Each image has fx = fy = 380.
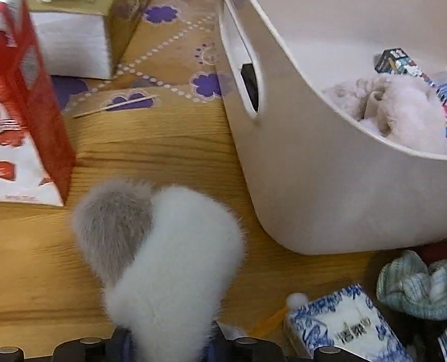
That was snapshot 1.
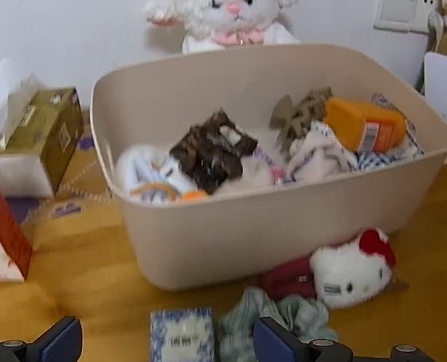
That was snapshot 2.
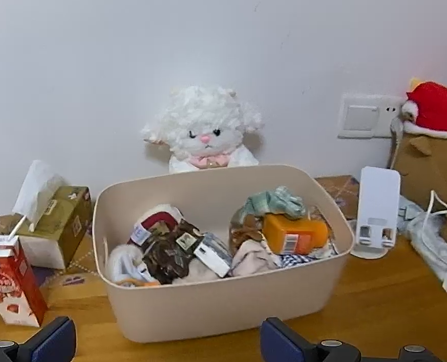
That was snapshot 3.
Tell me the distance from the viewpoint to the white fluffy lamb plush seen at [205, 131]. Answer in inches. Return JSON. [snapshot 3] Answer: {"estimate_in": 21.9}
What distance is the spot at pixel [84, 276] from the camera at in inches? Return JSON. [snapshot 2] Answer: {"estimate_in": 12.3}
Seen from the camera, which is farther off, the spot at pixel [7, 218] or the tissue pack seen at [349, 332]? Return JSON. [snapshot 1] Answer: {"estimate": "spot at pixel [7, 218]"}
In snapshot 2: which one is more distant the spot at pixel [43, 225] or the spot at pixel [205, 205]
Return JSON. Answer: {"estimate": "spot at pixel [43, 225]"}
